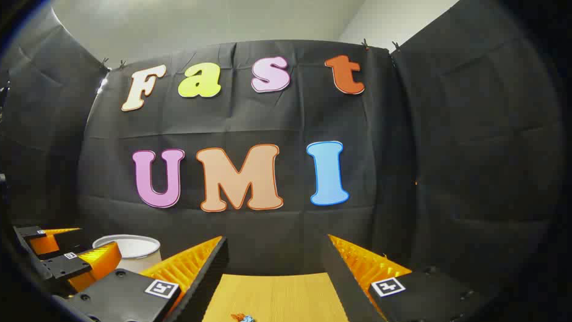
<question>Guess how far the bin at (128,248) is from the lens.</question>
<answer>~16.4 inches</answer>
<question>Guess how far the spot at pixel (399,190) is from the lens.</question>
<answer>~29.4 inches</answer>
<question>Guess how far the spot at pixel (343,199) is from the lens.</question>
<answer>~29.3 inches</answer>
<question>Guess how far the spot at pixel (257,61) is from the lens.</question>
<answer>~31.6 inches</answer>
<question>Guess how far the spot at pixel (361,115) is from the lens.</question>
<answer>~31.3 inches</answer>
<question>Guess how far the spot at pixel (274,96) is from the lens.</question>
<answer>~30.9 inches</answer>
<question>What's the camera depth reading for the spot at pixel (214,63)?</question>
<answer>~31.4 inches</answer>
<question>Is the gap between the camera and the spot at pixel (141,164) smaller than 20 inches? Answer yes or no.</question>
<answer>no</answer>
